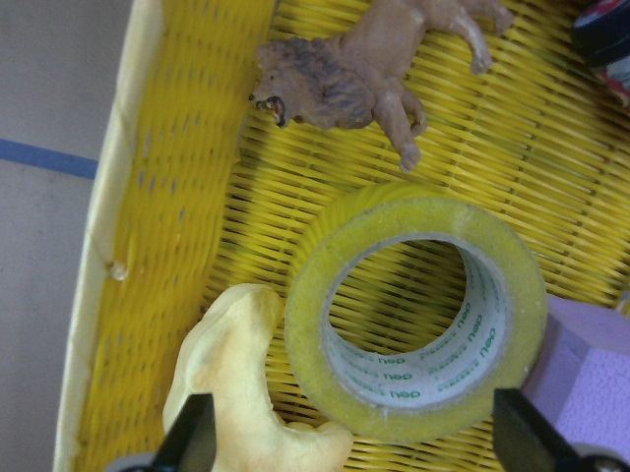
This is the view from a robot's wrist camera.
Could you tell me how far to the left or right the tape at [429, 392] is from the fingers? Right by 3.9 cm
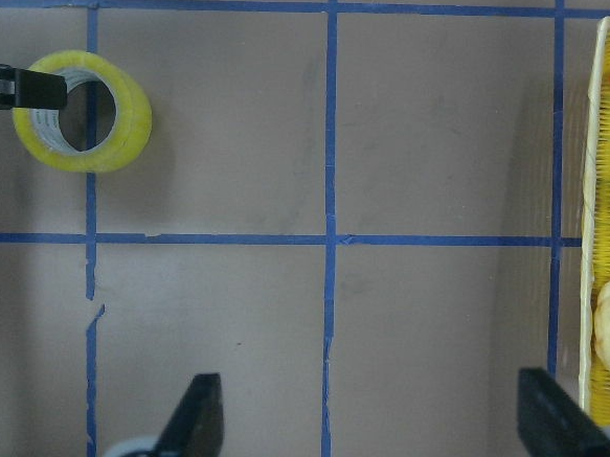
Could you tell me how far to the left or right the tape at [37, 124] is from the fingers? Left by 28.3 cm
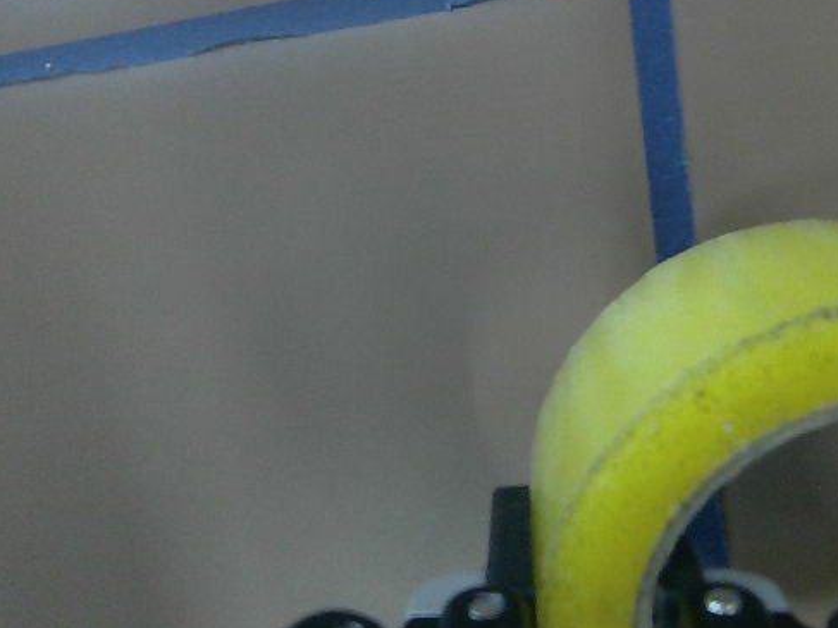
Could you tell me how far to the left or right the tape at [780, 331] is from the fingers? Right by 2.3 cm
